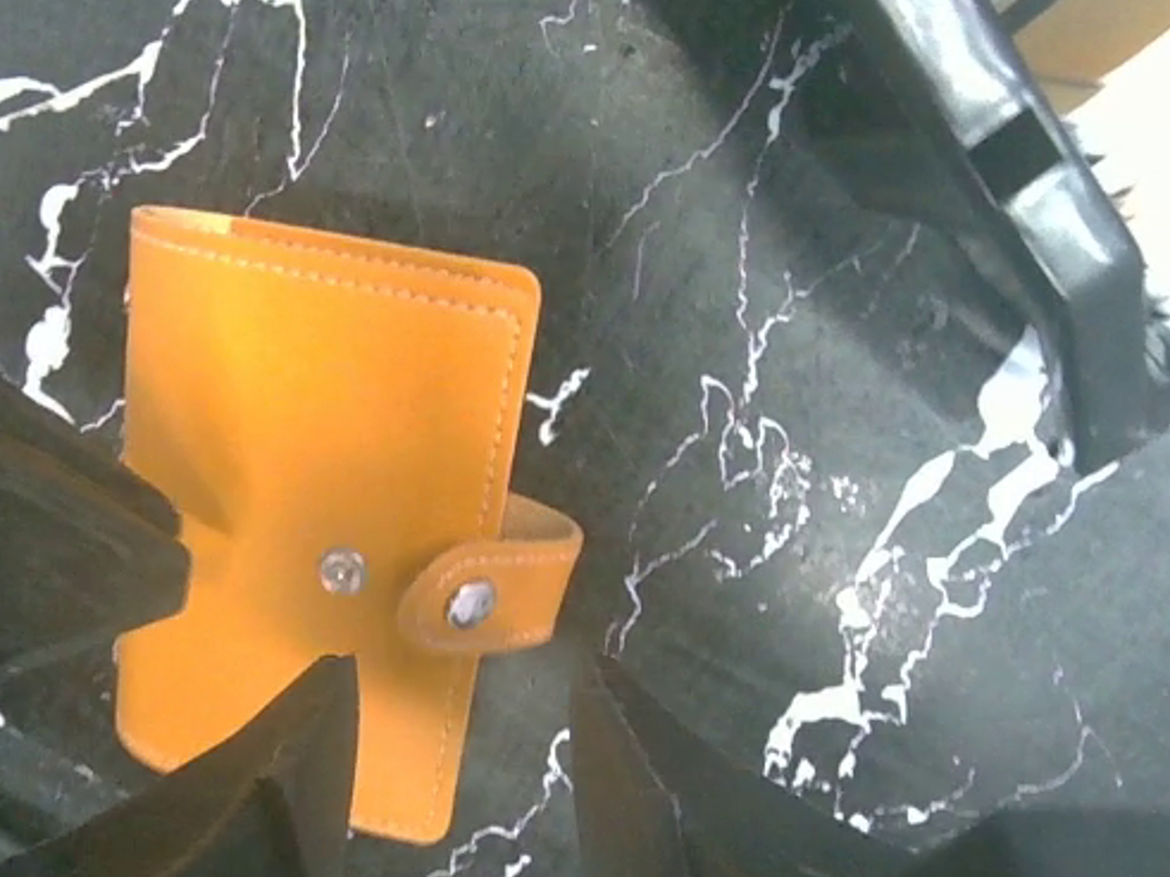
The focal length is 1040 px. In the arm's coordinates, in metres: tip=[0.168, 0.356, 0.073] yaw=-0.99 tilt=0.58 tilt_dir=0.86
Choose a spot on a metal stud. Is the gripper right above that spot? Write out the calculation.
Metal stud: pixel (470, 606)
Spot straight below the gripper: (492, 605)
Gap right in the picture ≈ -0.004 m
Gap up in the picture ≈ 0.001 m
Picture right, in the arm's axes = (cos(yaw), sin(yaw)) = (cos(-0.99), sin(-0.99)) = (0.549, -0.836)
Picture up, in the arm's axes = (-sin(yaw), cos(yaw)) = (0.836, 0.549)
Move = gap right × picture right + gap up × picture up = -0.004 × (0.549, -0.836) + 0.001 × (0.836, 0.549) = (-0.001, 0.004) m
Goal = tip + move = (0.168, 0.356) + (-0.001, 0.004) = (0.167, 0.360) m
Distance to move = √((-0.001)² + 0.004²) = 0.004 m
Lined up (within 0.02 m)? 0.004 < 0.02, so yes
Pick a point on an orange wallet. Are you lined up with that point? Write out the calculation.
Orange wallet: pixel (330, 349)
Spot straight below the gripper: (492, 605)
Gap right in the picture ≈ -0.026 m
Gap up in the picture ≈ 0.044 m
Picture right, in the arm's axes = (cos(yaw), sin(yaw)) = (cos(-0.99), sin(-0.99)) = (0.549, -0.836)
Picture up, in the arm's axes = (-sin(yaw), cos(yaw)) = (0.836, 0.549)
Move = gap right × picture right + gap up × picture up = -0.026 × (0.549, -0.836) + 0.044 × (0.836, 0.549) = (0.023, 0.046) m
Goal = tip + move = (0.168, 0.356) + (0.023, 0.046) = (0.191, 0.402) m
Distance to move = √(0.023² + 0.046²) = 0.051 m
Lined up (within 0.02 m)? 0.051 ≥ 0.02, so no
